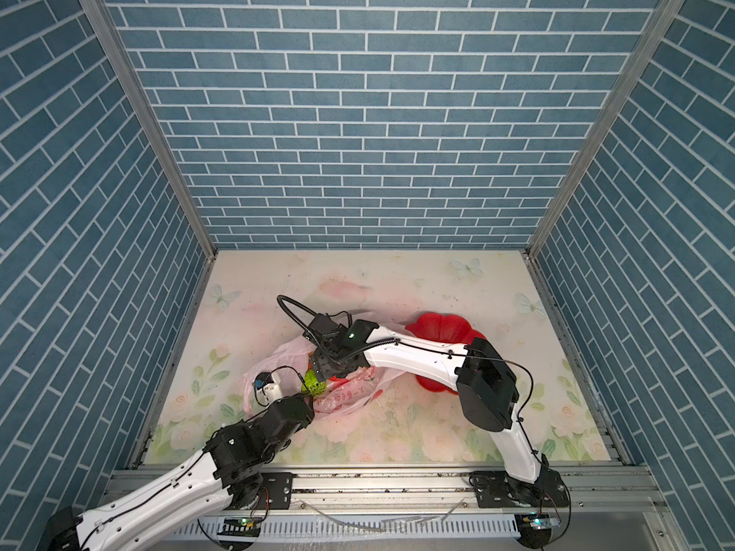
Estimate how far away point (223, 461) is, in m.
0.56
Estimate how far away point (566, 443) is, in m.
0.82
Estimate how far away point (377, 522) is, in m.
0.72
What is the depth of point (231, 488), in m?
0.62
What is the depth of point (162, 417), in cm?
86.2
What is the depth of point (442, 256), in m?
1.23
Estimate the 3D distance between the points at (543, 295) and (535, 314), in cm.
11.8
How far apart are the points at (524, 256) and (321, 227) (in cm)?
75.5
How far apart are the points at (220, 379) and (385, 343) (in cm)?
57.2
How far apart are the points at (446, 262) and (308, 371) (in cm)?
64.5
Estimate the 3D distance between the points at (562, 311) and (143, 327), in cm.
125.6
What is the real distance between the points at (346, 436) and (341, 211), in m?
0.69
